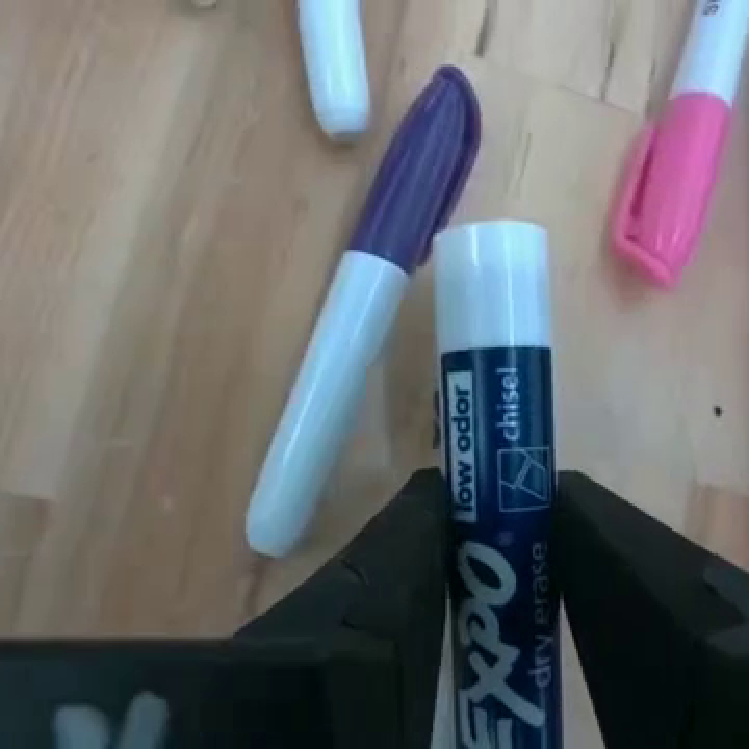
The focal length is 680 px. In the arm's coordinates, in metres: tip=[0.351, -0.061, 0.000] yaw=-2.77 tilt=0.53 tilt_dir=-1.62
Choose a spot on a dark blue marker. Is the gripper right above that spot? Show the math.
Dark blue marker: pixel (494, 562)
Where the gripper would land: (500, 491)
Offset right in the image ≈ -0.005 m
Offset up in the image ≈ -0.009 m
Image right, in the arm's axes = (cos(yaw), sin(yaw)) = (cos(-2.77), sin(-2.77)) = (-0.932, -0.363)
Image up, in the arm's axes = (-sin(yaw), cos(yaw)) = (0.363, -0.932)
Move = offset right × image right + offset up × image up = -0.005 × (-0.932, -0.363) + (-0.009) × (0.363, -0.932) = (0.001, 0.010) m
New position = tip + move = (0.351, -0.061) + (0.001, 0.010) = (0.352, -0.051) m
Length of the move = √(0.001² + 0.010²) = 0.010 m
Lined up (within 0.02 m)? 0.010 < 0.02, so yes
